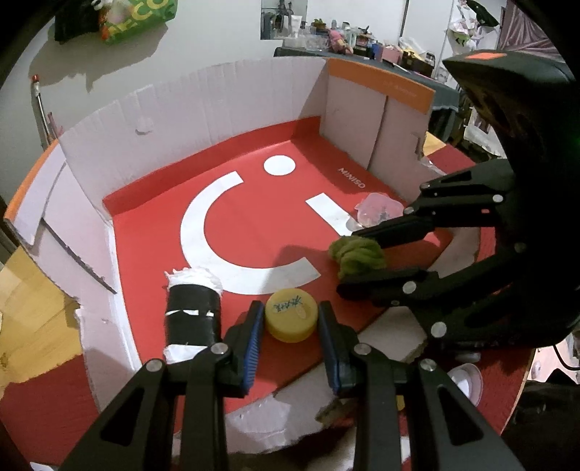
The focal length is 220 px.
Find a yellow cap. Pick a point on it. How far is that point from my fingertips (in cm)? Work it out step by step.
Where the fingertips would meet: at (290, 309), depth ≈ 13.1 cm
Yellow cap: at (290, 317), depth ≈ 11.3 cm
Ahead = object depth - fingertip depth = 11.3 - 13.1 = -1.8 cm
Right of the fingertips ≈ 0.0 cm
Down from the fingertips ≈ 0.0 cm
Total distance = √(ahead² + right² + down²) = √((-1.8)² + 0.0² + 0.0²) = 1.8 cm
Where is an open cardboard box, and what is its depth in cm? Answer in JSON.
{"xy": [203, 105], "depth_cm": 15.5}
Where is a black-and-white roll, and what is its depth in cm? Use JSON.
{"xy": [193, 319], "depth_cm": 10.5}
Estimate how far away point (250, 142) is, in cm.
21.0
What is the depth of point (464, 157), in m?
0.286
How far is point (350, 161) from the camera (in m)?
0.225
